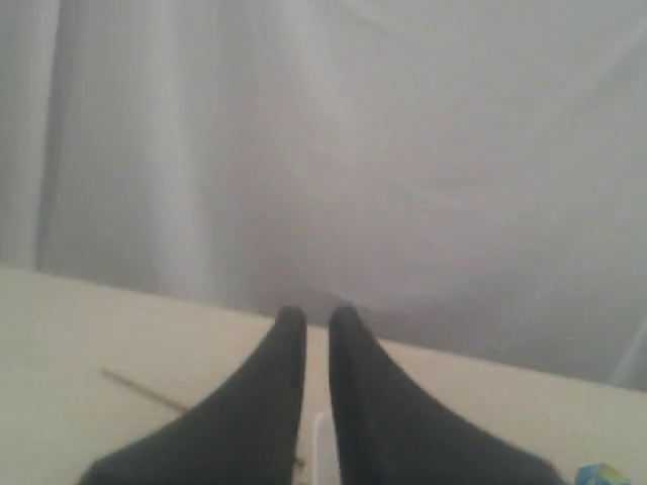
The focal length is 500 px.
does the surface at [345, 134] sit further than 500mm away from the lens
(yes/no) -> yes
Can you see the table? (yes/no) -> yes
